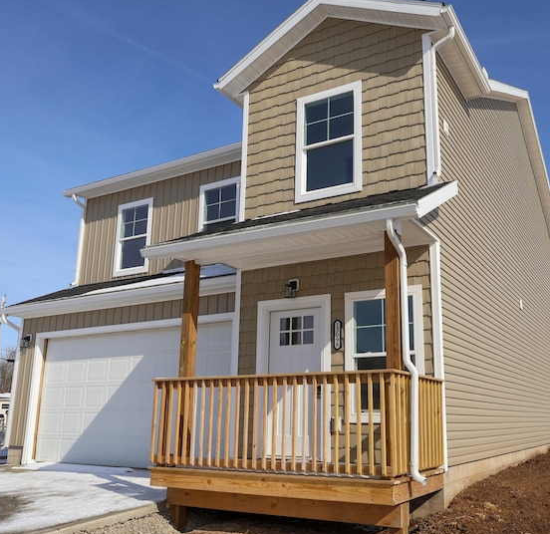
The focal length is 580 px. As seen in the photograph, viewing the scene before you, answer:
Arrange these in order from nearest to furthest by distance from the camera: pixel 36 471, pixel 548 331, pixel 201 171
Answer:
pixel 36 471, pixel 201 171, pixel 548 331

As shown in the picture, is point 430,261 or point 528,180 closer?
point 430,261

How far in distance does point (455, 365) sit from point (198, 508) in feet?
11.4

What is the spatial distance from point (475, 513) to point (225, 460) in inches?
102

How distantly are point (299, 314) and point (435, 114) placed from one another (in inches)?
120

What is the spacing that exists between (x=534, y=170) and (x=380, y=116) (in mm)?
7759

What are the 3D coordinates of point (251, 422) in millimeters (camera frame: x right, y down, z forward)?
(-303, 2014, 7475)

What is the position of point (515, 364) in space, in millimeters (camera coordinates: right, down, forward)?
(4186, 1690, 10051)

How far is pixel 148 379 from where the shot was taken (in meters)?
9.96

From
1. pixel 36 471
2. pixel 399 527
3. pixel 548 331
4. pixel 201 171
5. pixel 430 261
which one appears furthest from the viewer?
pixel 548 331

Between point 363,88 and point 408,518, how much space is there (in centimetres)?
537

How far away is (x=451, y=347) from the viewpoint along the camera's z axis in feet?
22.4

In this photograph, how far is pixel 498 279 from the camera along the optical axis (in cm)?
952

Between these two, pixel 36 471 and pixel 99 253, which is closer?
pixel 36 471

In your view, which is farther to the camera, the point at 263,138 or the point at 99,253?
the point at 99,253

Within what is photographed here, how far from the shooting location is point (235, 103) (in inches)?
367

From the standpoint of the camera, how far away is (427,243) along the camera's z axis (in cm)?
676

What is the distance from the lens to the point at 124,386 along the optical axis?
10.2 m

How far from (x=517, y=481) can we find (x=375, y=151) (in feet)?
15.5

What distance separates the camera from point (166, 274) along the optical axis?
1091 cm

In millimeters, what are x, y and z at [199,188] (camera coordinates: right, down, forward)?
(-1468, -1525, 11361)

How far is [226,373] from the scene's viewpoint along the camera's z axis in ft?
29.4

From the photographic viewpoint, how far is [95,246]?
12.5 meters
